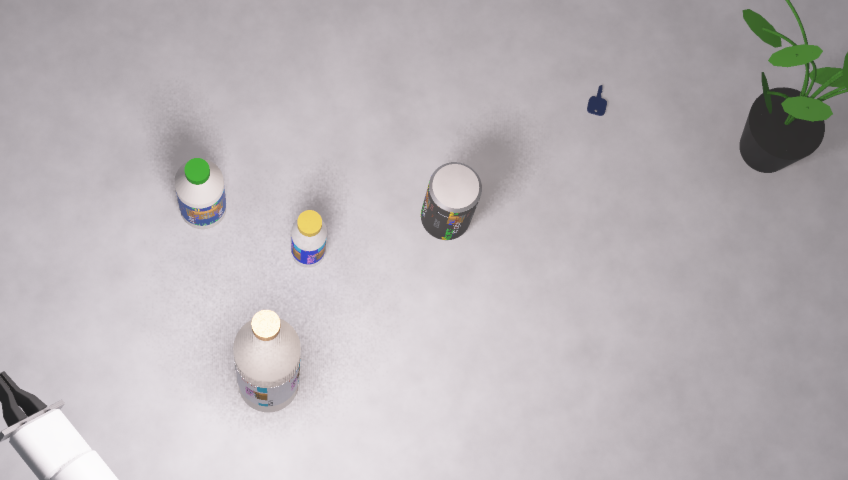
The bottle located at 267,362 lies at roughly 1.61m from the camera.
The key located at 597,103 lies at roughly 1.98m from the camera.
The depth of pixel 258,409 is 1.81m.
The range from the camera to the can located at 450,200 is 1.79m.
